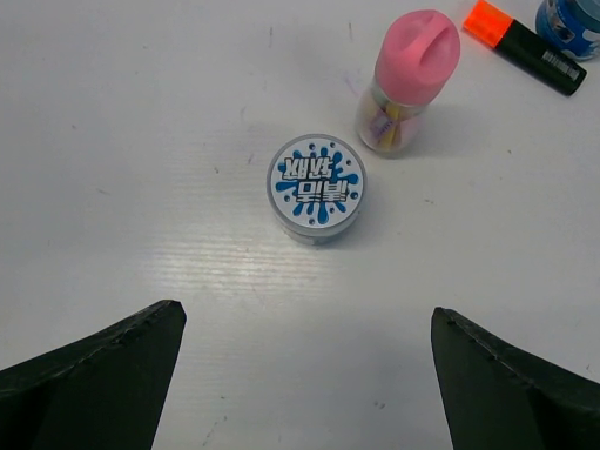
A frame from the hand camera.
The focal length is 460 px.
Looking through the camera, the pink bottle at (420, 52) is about 233 millimeters away.
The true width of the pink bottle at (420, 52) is 38 millimeters.
